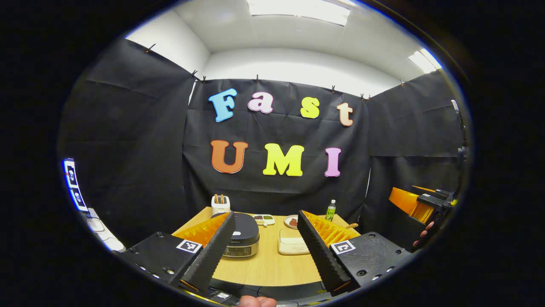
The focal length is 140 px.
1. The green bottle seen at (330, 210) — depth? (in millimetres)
About 772 mm.
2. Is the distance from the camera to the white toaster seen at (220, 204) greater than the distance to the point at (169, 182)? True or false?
False.
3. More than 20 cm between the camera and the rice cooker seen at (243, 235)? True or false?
True.
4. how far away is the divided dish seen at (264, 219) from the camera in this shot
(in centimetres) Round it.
About 82 cm.
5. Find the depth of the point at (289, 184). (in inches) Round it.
About 43 in.
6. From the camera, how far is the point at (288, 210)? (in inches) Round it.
About 43 in.
